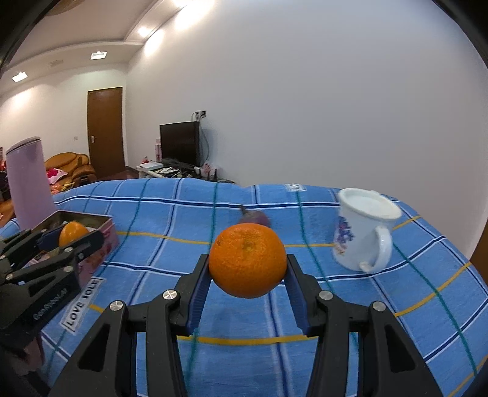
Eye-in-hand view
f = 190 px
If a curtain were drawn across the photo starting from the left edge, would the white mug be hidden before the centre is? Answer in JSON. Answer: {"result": "no"}
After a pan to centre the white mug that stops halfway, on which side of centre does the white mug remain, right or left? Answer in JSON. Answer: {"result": "right"}
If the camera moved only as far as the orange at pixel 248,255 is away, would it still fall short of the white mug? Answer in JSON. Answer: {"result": "yes"}
